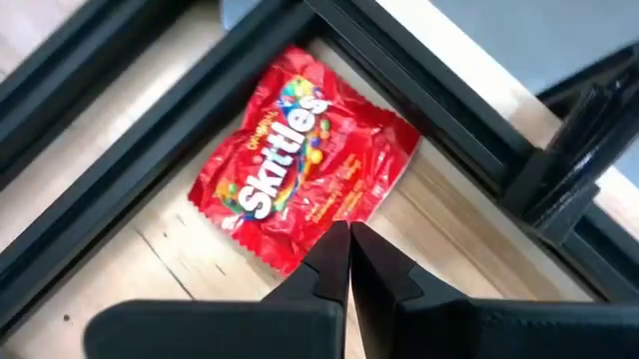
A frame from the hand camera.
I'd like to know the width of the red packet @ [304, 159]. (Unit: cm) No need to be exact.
6 centimetres
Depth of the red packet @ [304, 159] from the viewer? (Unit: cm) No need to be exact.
13 centimetres
